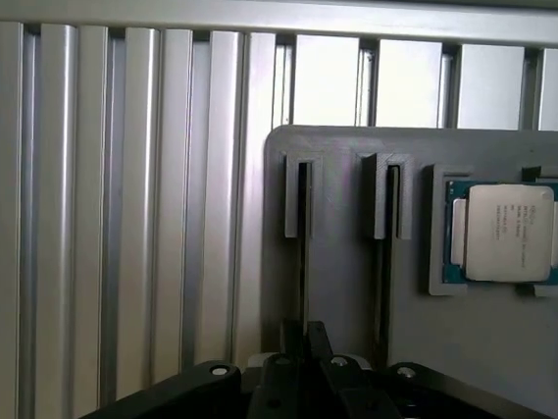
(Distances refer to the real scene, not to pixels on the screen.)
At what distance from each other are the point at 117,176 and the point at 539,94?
0.21 metres

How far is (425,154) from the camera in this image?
0.18 metres

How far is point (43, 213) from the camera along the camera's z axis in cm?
18.3

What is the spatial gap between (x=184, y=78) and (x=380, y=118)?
0.10 m

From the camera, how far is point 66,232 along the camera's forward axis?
0.18 metres

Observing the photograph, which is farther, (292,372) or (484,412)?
(292,372)

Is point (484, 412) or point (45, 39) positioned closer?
point (484, 412)

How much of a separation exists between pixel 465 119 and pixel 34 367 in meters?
0.24

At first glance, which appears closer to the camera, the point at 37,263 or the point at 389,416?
the point at 389,416

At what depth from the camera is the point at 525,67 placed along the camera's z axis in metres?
0.19

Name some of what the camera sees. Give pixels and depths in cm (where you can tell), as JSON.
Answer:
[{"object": "CPU", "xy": [507, 234], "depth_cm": 16.7}, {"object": "tabletop", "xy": [105, 228], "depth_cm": 18.5}, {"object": "ram", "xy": [302, 239]}, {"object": "grey holder", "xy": [341, 277], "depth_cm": 18.0}]

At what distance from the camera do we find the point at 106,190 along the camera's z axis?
0.608 feet

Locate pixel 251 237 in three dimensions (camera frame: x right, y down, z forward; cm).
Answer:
(-1.3, 1.4, 18.4)

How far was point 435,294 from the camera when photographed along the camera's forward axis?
0.590 feet

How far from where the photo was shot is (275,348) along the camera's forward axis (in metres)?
0.18

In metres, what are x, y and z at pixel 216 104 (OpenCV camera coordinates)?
(-0.030, -0.050, 0.185)

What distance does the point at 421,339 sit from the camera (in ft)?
0.59

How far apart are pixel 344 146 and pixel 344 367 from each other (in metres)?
0.10
